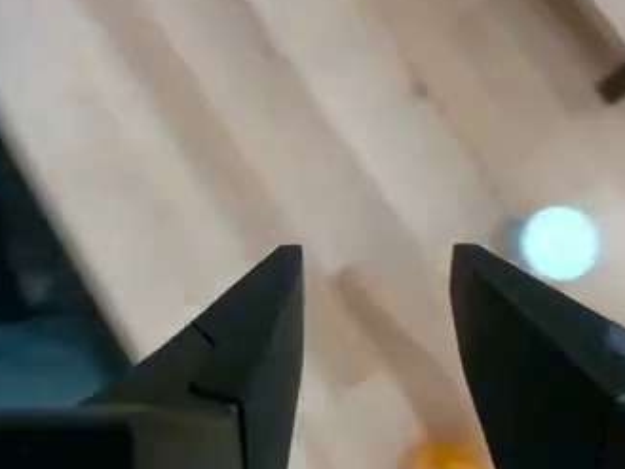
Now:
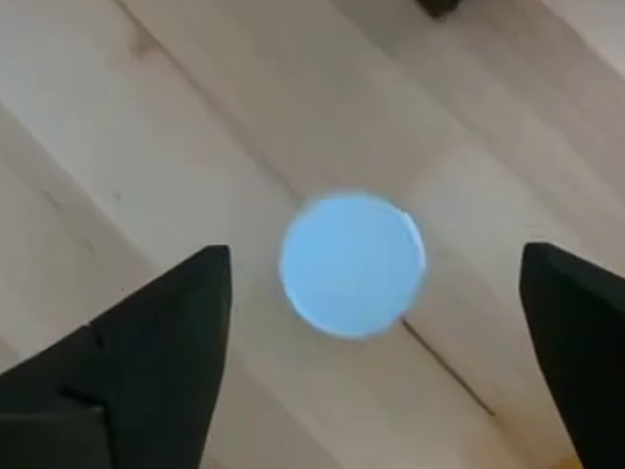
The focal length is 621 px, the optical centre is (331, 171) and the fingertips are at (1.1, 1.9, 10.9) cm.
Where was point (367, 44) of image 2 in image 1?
[563, 113]
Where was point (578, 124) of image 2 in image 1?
out of view
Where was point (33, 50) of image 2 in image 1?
[347, 82]
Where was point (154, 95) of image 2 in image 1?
[420, 125]
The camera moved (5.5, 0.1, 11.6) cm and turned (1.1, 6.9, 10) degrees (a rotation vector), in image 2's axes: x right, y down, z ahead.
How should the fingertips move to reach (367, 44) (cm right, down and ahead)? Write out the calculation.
Same point in image 1: (563, 113)
Lens distortion: small
Corrected for the turn = (563, 113) rotated by (-1.1, -6.9, -10) degrees = (469, 95)
Parallax in x = 469 − 367 = 102 px
Pixels from centre = 469 − 331 = 138 px
Depth = (focal length × move right − pixels from centre × move ahead) / parallax = (621 × 5.5 − 138 × 11.6) / 102 = (3415.5 − 1600.8) / 102 = 1814.7 / 102 = 17.8 cm
Right of the camera = (x − centre x) × depth / focal length = (367 − 331) × 17.8 / 621 = 1.0 cm
Down from the camera = (y − centre y) × depth / focal length = (44 − 171) × 17.8 / 621 = -3.6 cm
From the fingertips = (right, down, depth) − fingertips = (1.0, -3.6, 17.8) − (1.1, 1.9, 10.9) = (-0.1, -5.5, 6.9) cm
Would the fingertips close on that exact spot? no
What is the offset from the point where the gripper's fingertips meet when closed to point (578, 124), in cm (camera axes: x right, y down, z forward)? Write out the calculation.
Same point in image 1: out of view, so can't triangulate
Estimated depth ≈ 17.6 cm
Right of the camera = (x − centre x) × depth / focal length = (578 − 331) × 17.6 / 621 = 7.0 cm
Down from the camera = (y − centre y) × depth / focal length = (124 − 171) × 17.6 / 621 = -1.3 cm
From the fingertips = (right, down, depth) − fingertips = (7.0, -1.3, 17.6) − (1.1, 1.9, 10.9) = (5.9, -3.2, 6.7) cm
Would the fingertips close on that exact spot? no
